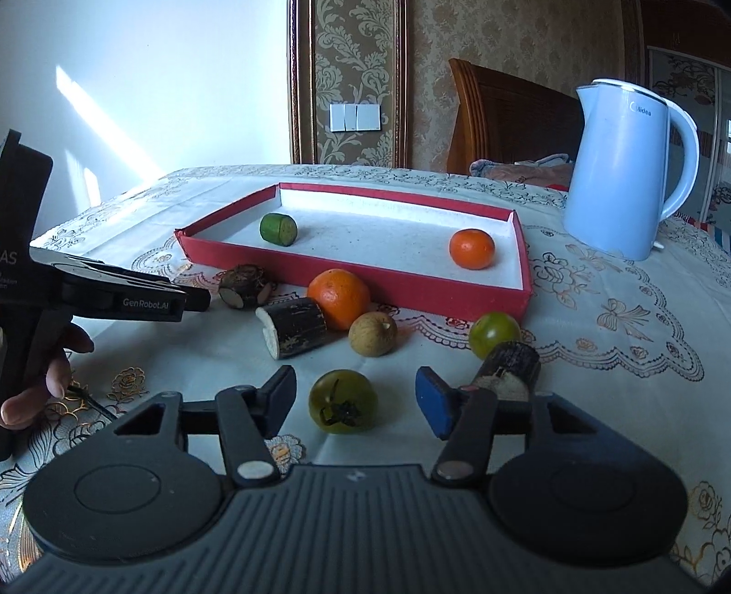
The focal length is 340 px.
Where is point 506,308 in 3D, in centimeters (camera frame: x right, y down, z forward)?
(10.6, 1.3, 22.3)

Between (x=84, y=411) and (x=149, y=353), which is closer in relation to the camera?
(x=84, y=411)

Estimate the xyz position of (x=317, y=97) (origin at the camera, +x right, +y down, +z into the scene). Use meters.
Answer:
(-0.115, -0.574, 0.904)

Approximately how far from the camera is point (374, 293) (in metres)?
0.256

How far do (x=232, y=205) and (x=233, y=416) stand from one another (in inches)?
13.89

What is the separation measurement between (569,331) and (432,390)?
0.186m

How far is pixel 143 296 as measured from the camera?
0.539ft

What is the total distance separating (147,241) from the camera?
1.250ft

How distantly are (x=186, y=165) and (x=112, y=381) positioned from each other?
35.88 inches

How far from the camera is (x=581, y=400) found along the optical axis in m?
0.168

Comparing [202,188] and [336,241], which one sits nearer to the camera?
[336,241]

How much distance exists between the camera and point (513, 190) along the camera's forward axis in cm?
58.0

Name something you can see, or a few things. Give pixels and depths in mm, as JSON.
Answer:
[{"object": "worktop", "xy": [617, 320], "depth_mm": 233}, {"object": "red tray", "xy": [411, 286], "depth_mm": 239}, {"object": "green tomato", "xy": [343, 401], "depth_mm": 151}]

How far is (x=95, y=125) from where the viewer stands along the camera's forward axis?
699mm

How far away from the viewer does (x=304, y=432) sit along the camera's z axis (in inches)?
6.40

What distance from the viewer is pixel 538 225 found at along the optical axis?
41.8 centimetres

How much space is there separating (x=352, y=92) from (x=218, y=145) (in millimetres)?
444

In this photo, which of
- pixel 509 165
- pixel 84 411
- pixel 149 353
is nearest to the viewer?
pixel 84 411
